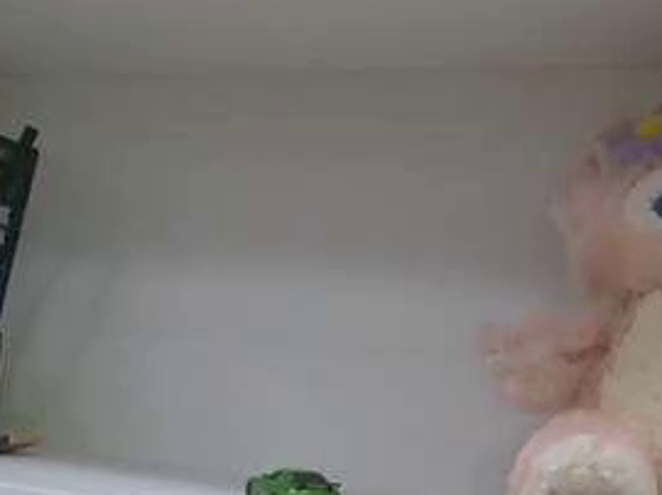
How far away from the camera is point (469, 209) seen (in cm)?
70.4

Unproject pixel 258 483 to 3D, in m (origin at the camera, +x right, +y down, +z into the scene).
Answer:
(-0.041, 0.134, 0.537)

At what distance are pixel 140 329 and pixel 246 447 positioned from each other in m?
0.13

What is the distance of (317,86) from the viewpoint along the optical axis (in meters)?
0.76

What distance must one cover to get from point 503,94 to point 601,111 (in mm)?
72

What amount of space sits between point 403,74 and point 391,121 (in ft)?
0.12

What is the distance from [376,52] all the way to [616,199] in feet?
0.72

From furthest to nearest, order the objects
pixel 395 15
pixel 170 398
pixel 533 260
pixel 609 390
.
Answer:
1. pixel 170 398
2. pixel 533 260
3. pixel 395 15
4. pixel 609 390

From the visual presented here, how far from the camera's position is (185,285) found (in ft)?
2.53

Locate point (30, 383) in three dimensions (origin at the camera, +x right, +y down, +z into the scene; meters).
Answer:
(-0.253, 0.115, 0.804)

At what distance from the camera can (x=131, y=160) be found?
80.7 cm

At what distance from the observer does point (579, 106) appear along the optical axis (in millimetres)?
691

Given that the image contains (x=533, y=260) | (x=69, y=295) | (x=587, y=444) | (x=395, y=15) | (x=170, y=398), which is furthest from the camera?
(x=69, y=295)

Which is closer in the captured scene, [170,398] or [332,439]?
[332,439]

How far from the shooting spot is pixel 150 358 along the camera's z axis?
769 millimetres

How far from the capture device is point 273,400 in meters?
0.73

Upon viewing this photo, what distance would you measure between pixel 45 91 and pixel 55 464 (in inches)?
13.64

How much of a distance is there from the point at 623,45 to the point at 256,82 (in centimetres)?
28.6

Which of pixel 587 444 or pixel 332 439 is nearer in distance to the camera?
pixel 587 444

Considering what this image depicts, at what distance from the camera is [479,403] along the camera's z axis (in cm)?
67.7

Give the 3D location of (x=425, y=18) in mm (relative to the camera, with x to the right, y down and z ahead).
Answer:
(61, -149, 638)

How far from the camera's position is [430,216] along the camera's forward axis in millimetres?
713

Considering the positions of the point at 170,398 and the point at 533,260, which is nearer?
the point at 533,260
